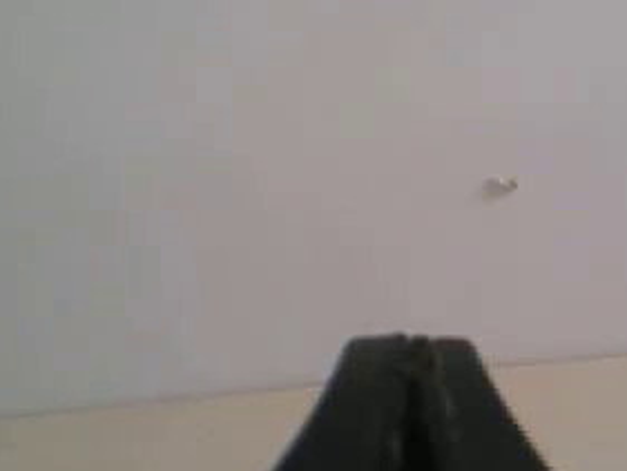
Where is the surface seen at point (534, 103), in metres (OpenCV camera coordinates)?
(0.132, -0.078, 0.645)

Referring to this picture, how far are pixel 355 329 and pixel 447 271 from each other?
0.221 feet

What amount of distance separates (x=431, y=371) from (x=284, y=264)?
56.5 cm

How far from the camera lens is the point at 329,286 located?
67.9 cm

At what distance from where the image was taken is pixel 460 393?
102mm

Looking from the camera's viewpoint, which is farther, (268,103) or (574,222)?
(574,222)

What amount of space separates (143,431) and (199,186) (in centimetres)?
14.7

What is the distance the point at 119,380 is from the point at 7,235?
112mm

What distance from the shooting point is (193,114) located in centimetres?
63.2

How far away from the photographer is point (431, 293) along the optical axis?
685 millimetres

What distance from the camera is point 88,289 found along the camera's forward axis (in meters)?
0.67

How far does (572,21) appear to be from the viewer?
24.72 inches

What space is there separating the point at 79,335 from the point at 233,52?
0.20 meters

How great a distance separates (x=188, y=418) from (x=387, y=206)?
17.2 centimetres

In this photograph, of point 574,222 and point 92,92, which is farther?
point 574,222

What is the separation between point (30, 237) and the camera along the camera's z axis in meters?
0.65

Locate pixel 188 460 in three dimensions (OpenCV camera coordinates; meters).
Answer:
(-0.068, 0.123, 0.631)

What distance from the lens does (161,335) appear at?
0.68m

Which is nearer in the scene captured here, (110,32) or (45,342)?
(110,32)

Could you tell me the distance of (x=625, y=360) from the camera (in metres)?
0.72

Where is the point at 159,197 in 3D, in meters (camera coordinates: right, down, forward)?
(-0.089, -0.023, 0.649)
